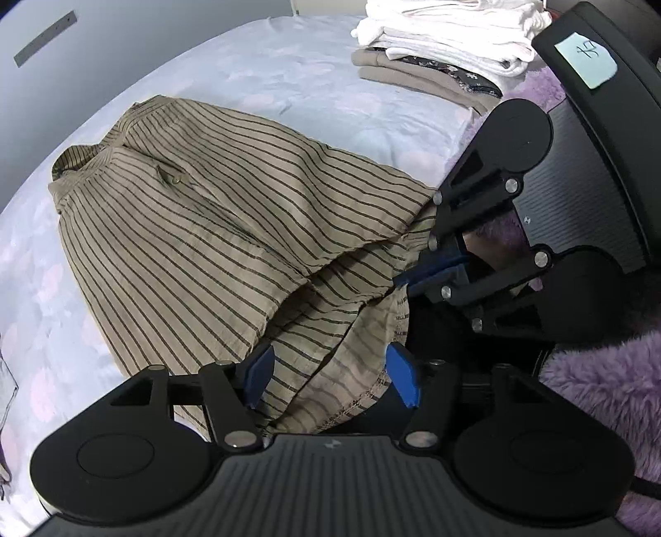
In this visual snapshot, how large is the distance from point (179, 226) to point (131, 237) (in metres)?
0.065

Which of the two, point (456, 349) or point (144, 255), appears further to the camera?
point (144, 255)

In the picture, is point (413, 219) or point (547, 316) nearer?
point (547, 316)

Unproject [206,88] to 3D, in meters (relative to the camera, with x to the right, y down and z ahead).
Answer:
(-0.261, -0.386, 0.500)

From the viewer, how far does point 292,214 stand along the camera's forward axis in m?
0.271

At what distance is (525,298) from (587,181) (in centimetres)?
6.9

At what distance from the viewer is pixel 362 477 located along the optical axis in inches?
1.93

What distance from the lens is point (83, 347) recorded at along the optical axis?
223mm

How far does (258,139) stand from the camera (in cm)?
34.1

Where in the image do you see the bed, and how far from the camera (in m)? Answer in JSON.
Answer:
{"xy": [288, 83], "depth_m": 0.431}

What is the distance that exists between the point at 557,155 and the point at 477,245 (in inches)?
2.86

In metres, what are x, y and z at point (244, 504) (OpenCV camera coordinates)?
(-0.016, 0.039, 0.041)

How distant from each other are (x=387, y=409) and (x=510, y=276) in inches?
4.20

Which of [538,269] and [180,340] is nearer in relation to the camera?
[538,269]

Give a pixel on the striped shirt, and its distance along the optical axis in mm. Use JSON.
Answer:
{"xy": [215, 231], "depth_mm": 258}

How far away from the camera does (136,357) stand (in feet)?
0.674

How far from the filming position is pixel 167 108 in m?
0.436

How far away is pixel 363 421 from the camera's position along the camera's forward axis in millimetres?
175

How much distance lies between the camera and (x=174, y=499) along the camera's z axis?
1.51 inches
